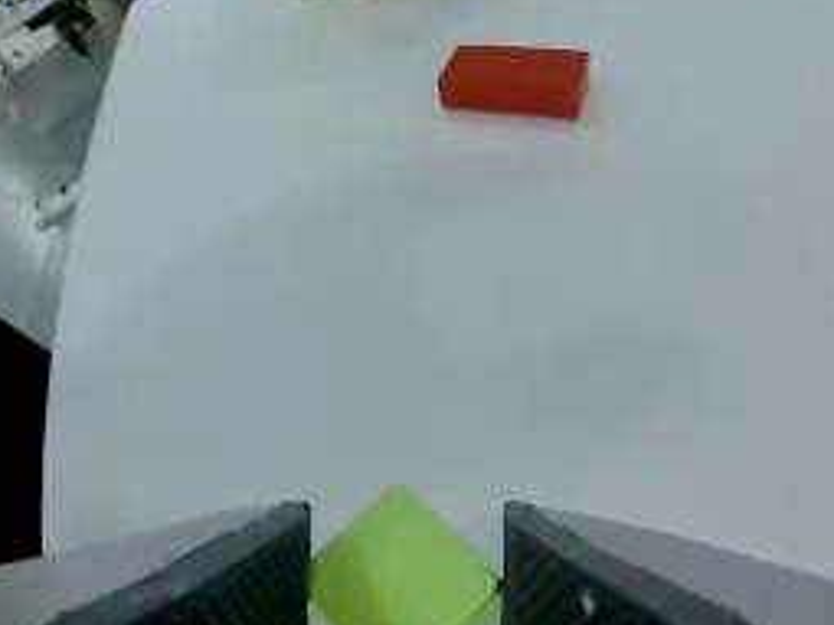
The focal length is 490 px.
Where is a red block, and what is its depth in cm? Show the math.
Position in the image: (485, 80)
Endpoints: (443, 76), (587, 84)
Span in the image = sqrt((587 - 443)^2 + (84 - 76)^2) = 144 px
Real span: about 6.0 cm
Distance from the camera = focal length * real span / span in the image = 490 * 6.0 / 144 = 20.4 cm
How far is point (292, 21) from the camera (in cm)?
31.0
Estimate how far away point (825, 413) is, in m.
0.11
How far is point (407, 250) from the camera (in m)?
0.17
